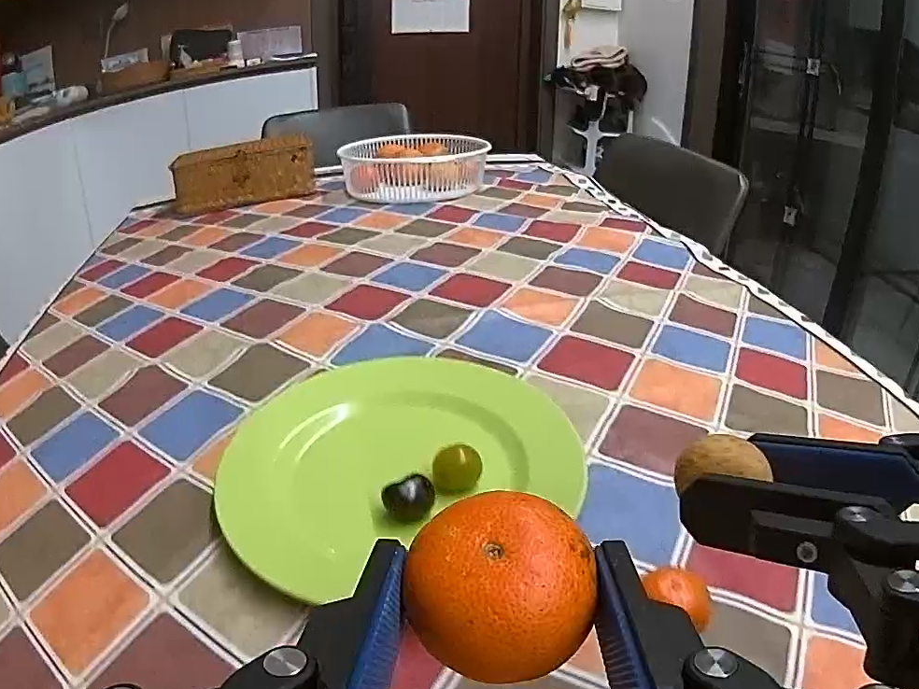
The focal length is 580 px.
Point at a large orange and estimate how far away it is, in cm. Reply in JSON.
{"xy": [497, 582], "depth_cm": 10.3}
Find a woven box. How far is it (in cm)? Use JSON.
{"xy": [263, 169], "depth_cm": 86.1}
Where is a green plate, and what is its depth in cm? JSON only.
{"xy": [305, 468], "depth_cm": 34.3}
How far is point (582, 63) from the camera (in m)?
1.951
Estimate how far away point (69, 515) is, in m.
0.299
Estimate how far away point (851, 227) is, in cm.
130.9
